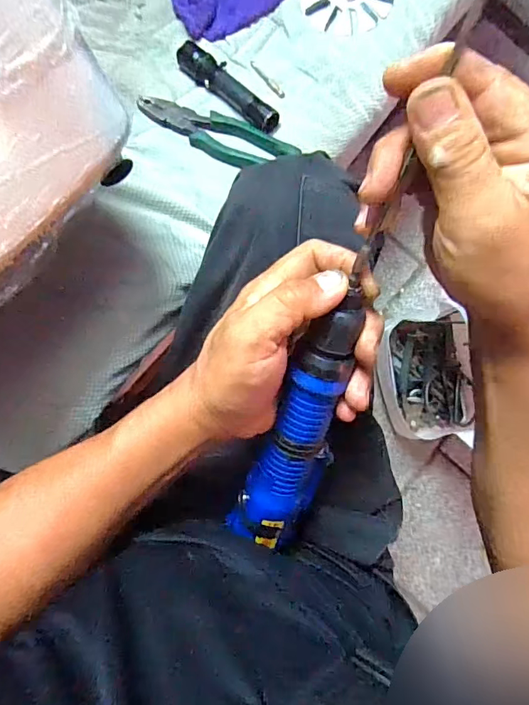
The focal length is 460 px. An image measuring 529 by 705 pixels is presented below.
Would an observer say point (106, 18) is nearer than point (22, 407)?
No

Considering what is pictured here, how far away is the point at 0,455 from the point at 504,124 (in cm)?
47.7

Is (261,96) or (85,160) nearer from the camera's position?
(85,160)

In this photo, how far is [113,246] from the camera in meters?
0.450

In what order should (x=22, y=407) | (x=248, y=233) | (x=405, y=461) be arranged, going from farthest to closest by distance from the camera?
1. (x=405, y=461)
2. (x=22, y=407)
3. (x=248, y=233)

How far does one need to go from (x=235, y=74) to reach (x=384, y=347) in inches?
21.11

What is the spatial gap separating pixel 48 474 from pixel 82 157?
206 millimetres

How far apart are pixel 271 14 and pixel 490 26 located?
2.225 ft

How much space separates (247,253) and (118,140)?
12.2cm

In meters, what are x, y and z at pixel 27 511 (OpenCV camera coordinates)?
(-0.145, 0.097, 0.279)

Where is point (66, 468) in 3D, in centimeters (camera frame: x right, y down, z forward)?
(-12.7, 7.4, 29.2)

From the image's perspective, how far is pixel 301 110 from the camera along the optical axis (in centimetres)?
51.8

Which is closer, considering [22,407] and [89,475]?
[89,475]

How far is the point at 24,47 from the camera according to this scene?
0.241 metres

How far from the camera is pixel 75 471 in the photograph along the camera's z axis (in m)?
0.289

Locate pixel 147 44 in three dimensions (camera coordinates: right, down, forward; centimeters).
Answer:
(-14.4, -38.1, 54.8)

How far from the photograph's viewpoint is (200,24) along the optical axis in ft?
1.805

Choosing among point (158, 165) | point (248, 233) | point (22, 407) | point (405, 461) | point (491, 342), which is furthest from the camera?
point (405, 461)

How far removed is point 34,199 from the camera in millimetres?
279

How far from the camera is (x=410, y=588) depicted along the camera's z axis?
87.3 centimetres

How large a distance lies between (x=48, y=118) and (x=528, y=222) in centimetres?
26.8

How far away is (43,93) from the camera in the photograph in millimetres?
259

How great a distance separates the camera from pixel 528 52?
94.5cm
